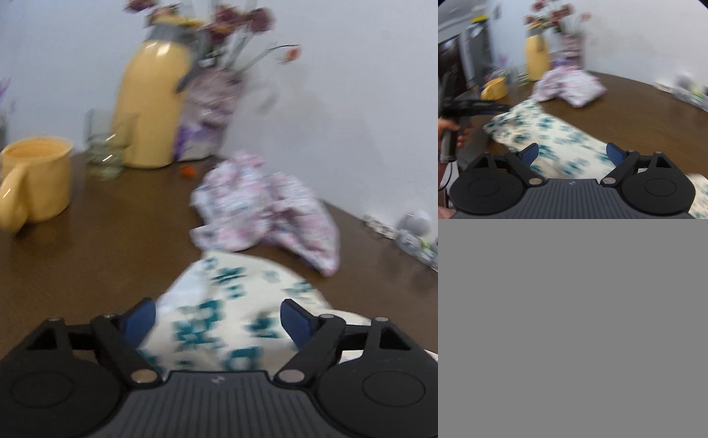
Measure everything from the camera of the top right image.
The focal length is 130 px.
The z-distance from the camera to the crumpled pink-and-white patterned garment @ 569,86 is 0.39m.
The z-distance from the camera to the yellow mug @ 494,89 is 0.46m.
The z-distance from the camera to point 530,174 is 0.06m.
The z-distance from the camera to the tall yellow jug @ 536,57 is 0.57m.
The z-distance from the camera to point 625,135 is 0.27m.
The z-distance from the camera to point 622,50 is 0.58m.
